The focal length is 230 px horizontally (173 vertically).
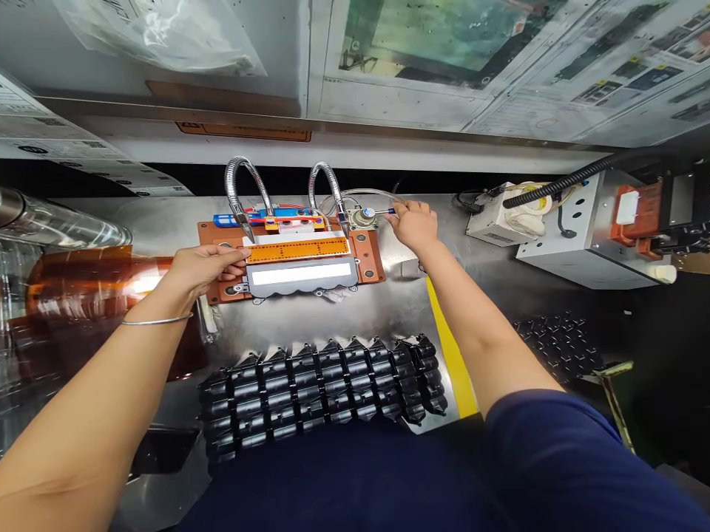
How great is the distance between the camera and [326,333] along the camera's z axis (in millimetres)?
516

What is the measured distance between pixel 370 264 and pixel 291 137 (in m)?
0.28

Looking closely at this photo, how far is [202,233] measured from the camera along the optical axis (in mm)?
443

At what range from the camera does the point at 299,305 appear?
1.773 feet

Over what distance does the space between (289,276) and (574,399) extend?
14.66 inches

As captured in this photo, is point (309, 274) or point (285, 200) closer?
point (309, 274)

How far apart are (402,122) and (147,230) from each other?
1.651 ft

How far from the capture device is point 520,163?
0.52 m

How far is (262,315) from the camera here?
48.4 cm

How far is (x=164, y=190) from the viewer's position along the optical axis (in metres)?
0.49

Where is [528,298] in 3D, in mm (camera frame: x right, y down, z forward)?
(520, 130, 668)

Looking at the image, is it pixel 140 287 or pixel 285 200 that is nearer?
pixel 140 287

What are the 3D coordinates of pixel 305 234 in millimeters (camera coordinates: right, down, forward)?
(-86, -74, 411)

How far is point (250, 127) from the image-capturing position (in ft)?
0.93

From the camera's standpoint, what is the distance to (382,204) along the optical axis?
21.82 inches

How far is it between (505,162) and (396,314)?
52.1 cm

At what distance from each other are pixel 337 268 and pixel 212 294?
0.778ft

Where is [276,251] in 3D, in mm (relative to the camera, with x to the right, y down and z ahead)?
(-127, -31, 385)

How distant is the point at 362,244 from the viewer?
445mm

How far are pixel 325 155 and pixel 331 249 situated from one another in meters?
0.20
